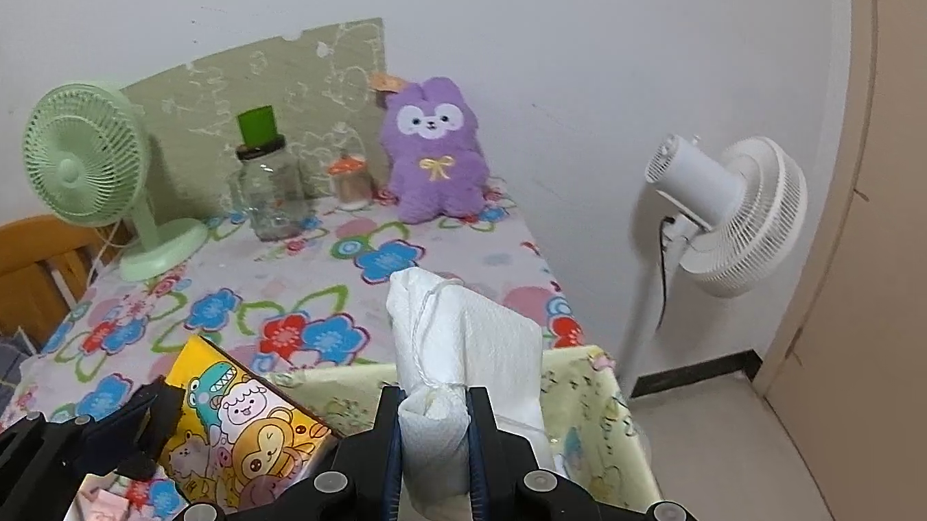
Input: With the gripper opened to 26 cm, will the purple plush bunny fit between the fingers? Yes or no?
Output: Yes
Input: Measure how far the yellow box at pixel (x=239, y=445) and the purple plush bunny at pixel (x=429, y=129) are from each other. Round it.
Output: Approximately 51 cm
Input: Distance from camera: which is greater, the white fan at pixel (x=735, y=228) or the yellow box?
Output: The white fan
